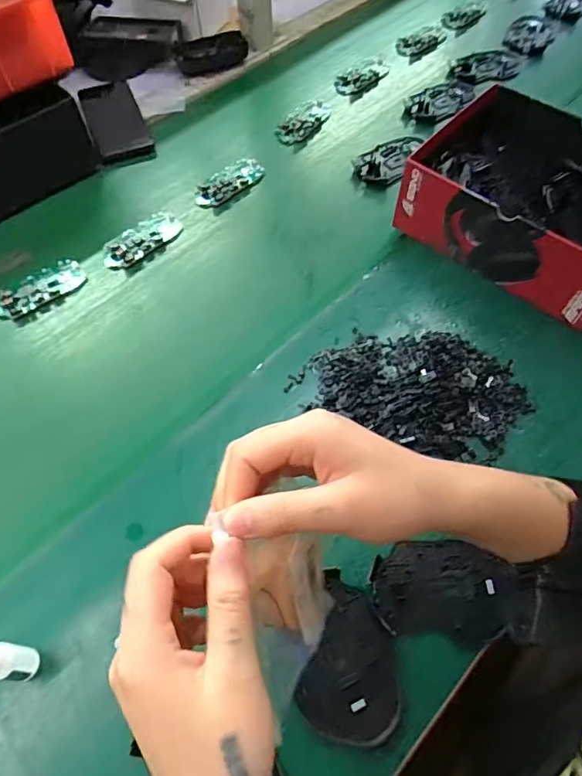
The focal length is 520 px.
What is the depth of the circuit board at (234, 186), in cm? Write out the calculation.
Opposite edges: (195, 202), (261, 165)
Actual size ≈ 9.6 cm
Apparent size = sqrt((261 - 195)^2 + (202 - 165)^2) = 76 px
Depth = focal length * actual size / apparent size = 520 * 9.6 / 76 = 65.7 cm
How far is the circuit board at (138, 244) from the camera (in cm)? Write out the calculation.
Opposite edges: (104, 265), (176, 217)
Actual size ≈ 10.1 cm
Apparent size = sqrt((176 - 104)^2 + (265 - 217)^2) = 87 px
Depth = focal length * actual size / apparent size = 520 * 10.1 / 87 = 60.4 cm
